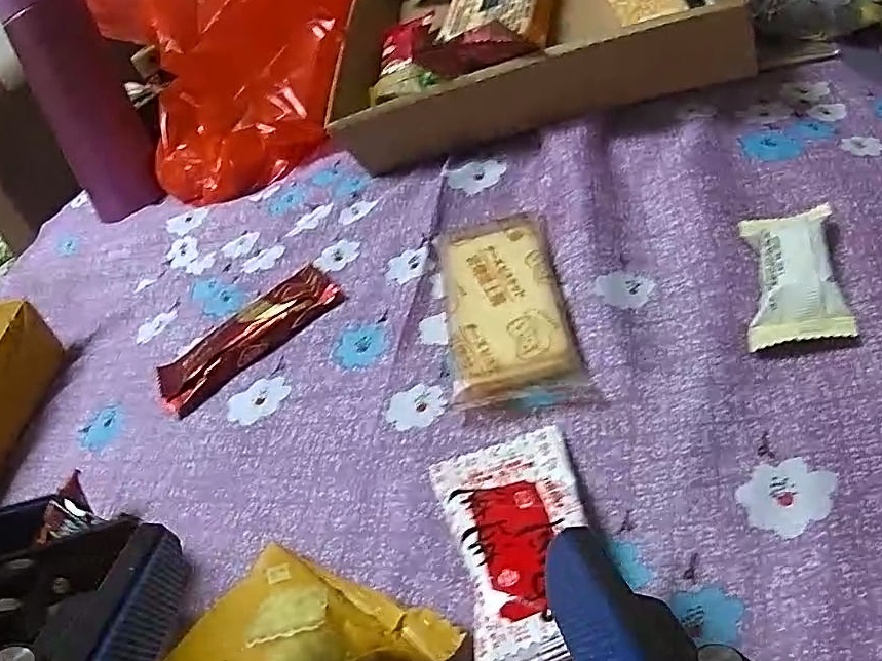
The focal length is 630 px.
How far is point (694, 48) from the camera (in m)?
0.20
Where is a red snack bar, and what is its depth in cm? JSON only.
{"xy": [270, 322], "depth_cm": 25.2}
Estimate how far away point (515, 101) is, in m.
0.24
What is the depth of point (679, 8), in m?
0.22
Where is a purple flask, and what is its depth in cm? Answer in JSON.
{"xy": [76, 81], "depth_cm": 37.0}
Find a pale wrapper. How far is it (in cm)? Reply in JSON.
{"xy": [801, 304], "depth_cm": 15.0}
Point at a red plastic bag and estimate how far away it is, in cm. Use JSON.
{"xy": [241, 2], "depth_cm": 31.6}
